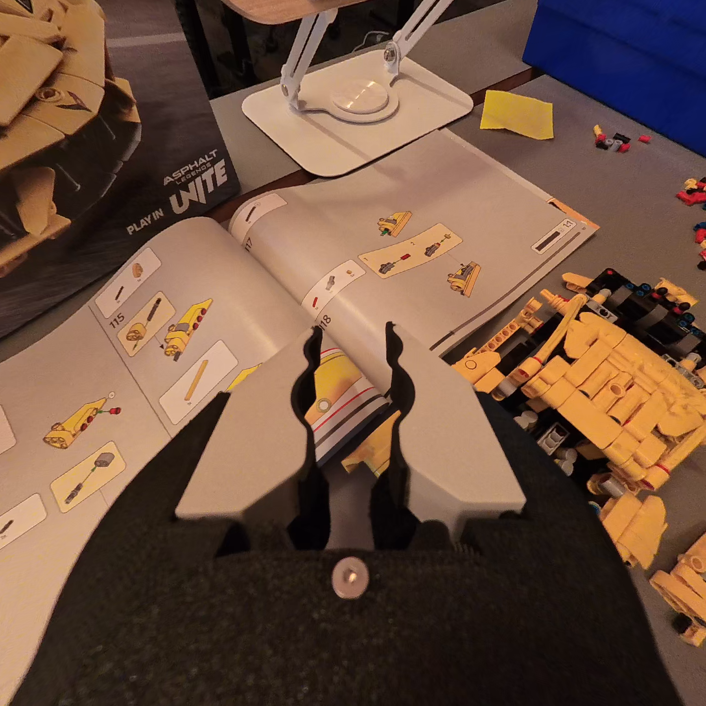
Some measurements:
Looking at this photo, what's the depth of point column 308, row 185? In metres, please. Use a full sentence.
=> The depth of point column 308, row 185 is 0.279 metres.
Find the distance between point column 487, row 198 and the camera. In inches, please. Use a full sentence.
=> The z-distance from the camera to point column 487, row 198 is 11.7 inches.
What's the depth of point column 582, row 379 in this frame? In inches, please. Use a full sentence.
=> Point column 582, row 379 appears at a camera distance of 5.7 inches.
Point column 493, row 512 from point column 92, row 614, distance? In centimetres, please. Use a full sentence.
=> A string stretched from point column 493, row 512 to point column 92, row 614 would measure 7.0 centimetres.
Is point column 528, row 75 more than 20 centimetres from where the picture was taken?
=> yes
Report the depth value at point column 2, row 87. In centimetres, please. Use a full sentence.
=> Point column 2, row 87 has a depth from the camera of 16.1 centimetres.
